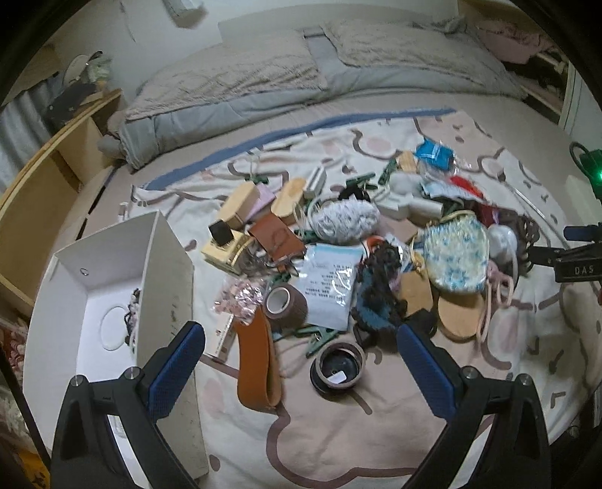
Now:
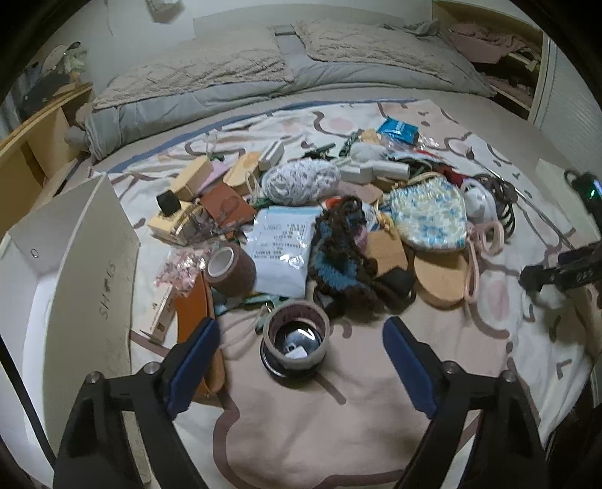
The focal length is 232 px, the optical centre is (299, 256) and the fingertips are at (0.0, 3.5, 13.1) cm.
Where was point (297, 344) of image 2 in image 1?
[339, 369]
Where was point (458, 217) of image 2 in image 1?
[481, 261]
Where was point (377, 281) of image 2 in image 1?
[405, 320]
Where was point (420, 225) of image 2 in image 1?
[446, 267]
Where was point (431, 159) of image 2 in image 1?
[463, 196]
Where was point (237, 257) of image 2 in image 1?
[293, 299]
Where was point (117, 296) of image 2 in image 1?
[182, 323]
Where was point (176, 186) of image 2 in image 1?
[226, 214]
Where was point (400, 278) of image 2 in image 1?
[425, 318]
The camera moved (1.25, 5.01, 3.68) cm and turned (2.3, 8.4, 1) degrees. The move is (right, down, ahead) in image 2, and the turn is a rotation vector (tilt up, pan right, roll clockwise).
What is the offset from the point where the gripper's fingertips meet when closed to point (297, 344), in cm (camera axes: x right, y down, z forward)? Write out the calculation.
In image 1: (339, 369)
Lens distortion: too large to triangulate
Depth ~ 16.5 cm
Right of the camera ~ -0.1 cm
Down from the camera ~ 6.6 cm
Offset = (right, down, depth) - fingertips = (-0.1, 6.6, 16.5) - (0.0, 3.5, 13.1) = (-0.1, 3.1, 3.4) cm
Between the fingers? no
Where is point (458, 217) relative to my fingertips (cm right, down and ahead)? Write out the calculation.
In image 1: (481, 261)
Lens distortion: too large to triangulate
Depth ~ 18.8 cm
Right of the camera ~ 15.8 cm
Down from the camera ~ -3.9 cm
Offset = (right, down, depth) - fingertips = (15.8, -3.9, 18.8) - (0.0, 3.5, 13.1) = (15.8, -7.4, 5.7) cm
Between the fingers? no
